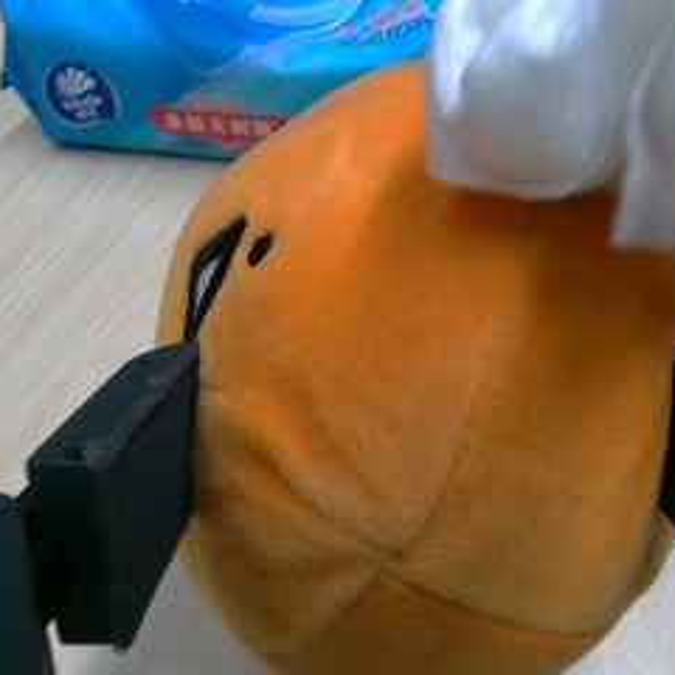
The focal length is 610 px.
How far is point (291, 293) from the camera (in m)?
0.077
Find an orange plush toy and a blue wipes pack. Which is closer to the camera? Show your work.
Orange plush toy: at (431, 535), depth ≈ 7.1 cm
Blue wipes pack: at (150, 77), depth ≈ 24.6 cm
Depths: 7.1 < 24.6
Closer: orange plush toy
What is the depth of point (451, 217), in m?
0.077
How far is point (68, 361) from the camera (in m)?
0.210
